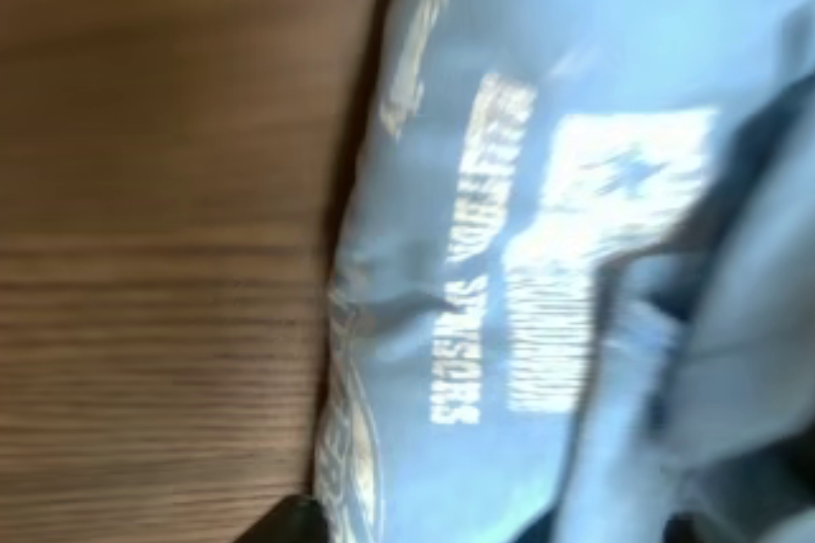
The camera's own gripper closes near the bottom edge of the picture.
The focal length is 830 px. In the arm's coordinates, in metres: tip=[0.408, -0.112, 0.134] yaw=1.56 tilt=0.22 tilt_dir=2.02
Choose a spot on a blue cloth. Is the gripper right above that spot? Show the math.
Blue cloth: at (709, 133)
Where the gripper would land: (404, 222)
Error right in the image ≈ 0.080 m
Error up in the image ≈ 0.018 m
Image right, in the arm's axes = (cos(yaw), sin(yaw)) = (cos(1.56), sin(1.56)) = (0.011, 1.000)
Image up, in the arm's axes = (-sin(yaw), cos(yaw)) = (-1.000, 0.011)
Move = error right · image right + error up · image up = 0.080 · (0.011, 1.000) + 0.018 · (-1.000, 0.011) = (-0.017, 0.080) m
Goal = tip + move = (0.408, -0.112) + (-0.017, 0.080) = (0.391, -0.032) m
Distance to move = √((-0.017)² + 0.080²) = 0.082 m
Lined up (within 0.02 m)? 0.082 ≥ 0.02, so no
